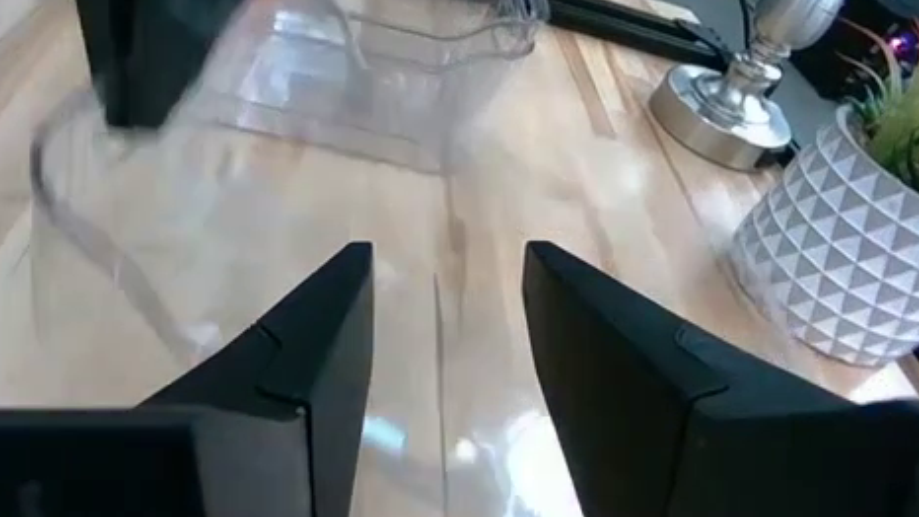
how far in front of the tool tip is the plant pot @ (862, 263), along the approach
I'd say 24.7 cm.

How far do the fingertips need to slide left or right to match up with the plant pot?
Roughly 26.6 cm to the right for the plant pot.

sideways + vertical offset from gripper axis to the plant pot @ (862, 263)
To line the gripper up with the plant pot @ (862, 263) in its own frame, it should move 26.6 cm to the right and 13.2 cm down.

